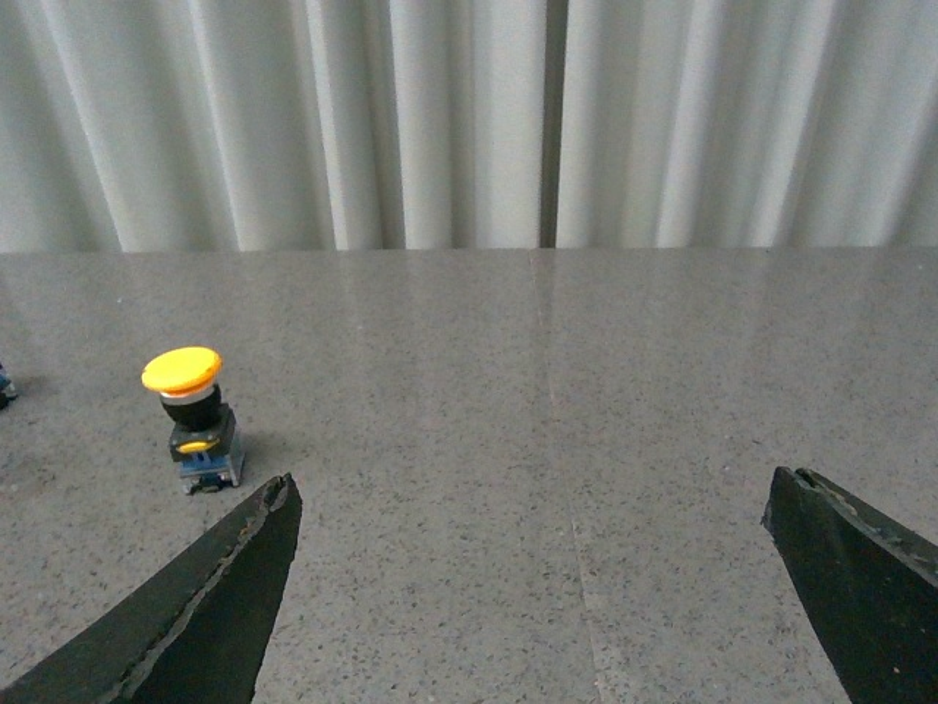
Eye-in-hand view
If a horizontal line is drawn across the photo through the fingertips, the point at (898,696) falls below it.
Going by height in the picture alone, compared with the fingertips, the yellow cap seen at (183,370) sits higher.
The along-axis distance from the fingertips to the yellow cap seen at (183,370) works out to 18.0cm.
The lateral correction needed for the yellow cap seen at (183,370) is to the left.
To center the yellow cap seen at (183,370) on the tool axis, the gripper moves 15.6cm left and 8.5cm down.
